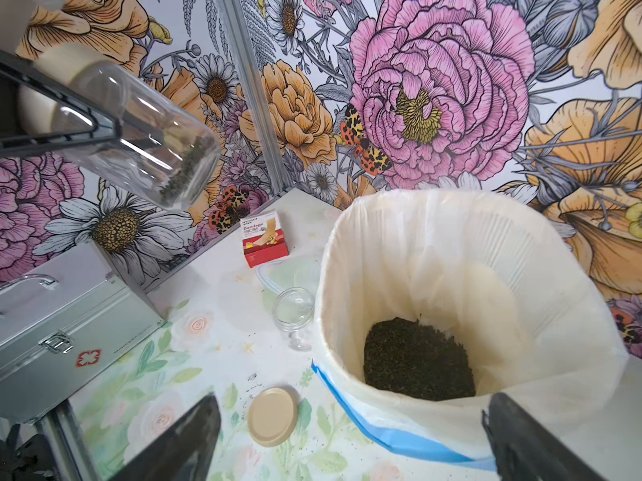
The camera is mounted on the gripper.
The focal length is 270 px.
Query: Which of the lid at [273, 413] or the jar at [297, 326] sits with a smaller gap to the image's upper border?
Result: the jar
Query: To slide the white bag at [460, 261] toward the centre of the photo, which side of it should you push on, left or right?
Result: right
